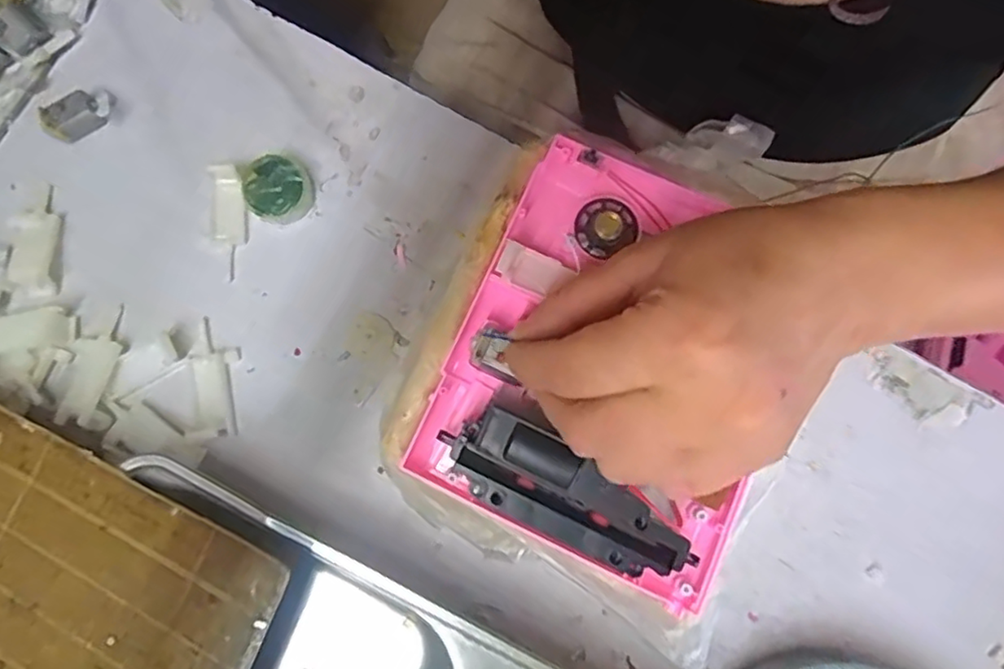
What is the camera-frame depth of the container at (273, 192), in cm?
31.4
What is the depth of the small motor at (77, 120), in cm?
32.5
